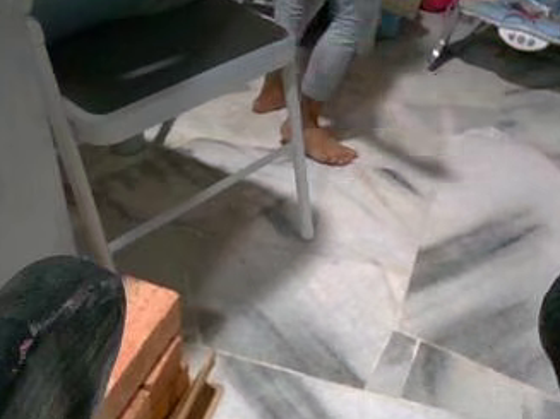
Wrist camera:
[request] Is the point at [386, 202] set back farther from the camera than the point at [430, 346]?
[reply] Yep.
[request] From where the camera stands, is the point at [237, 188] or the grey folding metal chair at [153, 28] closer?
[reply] The grey folding metal chair at [153, 28].
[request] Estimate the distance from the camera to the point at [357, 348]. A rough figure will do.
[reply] 1.05 m.
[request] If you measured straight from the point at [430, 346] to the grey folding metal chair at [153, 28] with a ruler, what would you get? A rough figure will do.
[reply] 0.62 m.
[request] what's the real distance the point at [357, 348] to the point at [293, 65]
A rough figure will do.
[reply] 0.44 m.
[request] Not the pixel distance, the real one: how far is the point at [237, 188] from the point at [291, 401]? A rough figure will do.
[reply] 0.49 m.
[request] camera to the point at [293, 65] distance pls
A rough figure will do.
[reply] 1.07 m.
